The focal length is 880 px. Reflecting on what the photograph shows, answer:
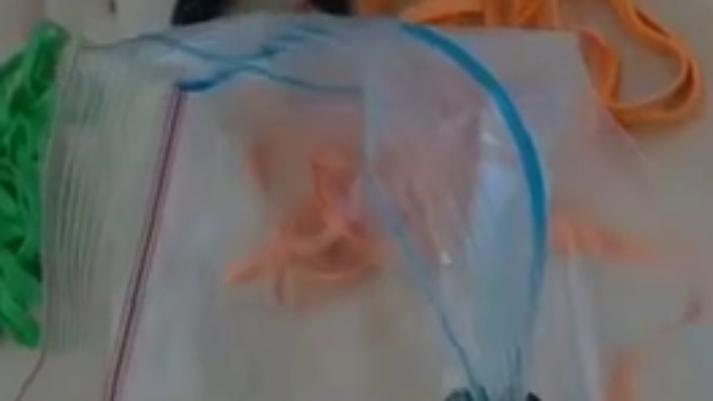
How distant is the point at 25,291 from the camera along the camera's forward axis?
366 millimetres

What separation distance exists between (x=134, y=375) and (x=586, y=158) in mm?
193

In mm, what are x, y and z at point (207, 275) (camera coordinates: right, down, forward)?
(-57, 29, 341)

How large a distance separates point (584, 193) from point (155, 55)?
0.20 m

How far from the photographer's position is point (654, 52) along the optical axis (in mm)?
274

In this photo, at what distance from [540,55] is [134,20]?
194mm

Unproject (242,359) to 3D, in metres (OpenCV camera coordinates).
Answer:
(-0.041, 0.058, 0.321)

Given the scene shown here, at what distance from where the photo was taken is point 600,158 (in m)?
0.27

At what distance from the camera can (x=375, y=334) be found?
29.6cm

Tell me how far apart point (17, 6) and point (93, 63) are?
7.0 cm

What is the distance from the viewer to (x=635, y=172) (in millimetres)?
266

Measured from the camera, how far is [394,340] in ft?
0.96

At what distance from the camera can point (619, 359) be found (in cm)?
25.2

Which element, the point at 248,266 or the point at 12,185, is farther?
the point at 12,185

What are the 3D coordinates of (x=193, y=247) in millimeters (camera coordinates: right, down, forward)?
(-63, 19, 348)

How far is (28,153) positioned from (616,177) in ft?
0.83

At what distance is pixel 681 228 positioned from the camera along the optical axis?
0.832ft

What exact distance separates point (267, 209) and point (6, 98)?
0.15 metres

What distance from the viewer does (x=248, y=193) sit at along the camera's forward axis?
13.38 inches
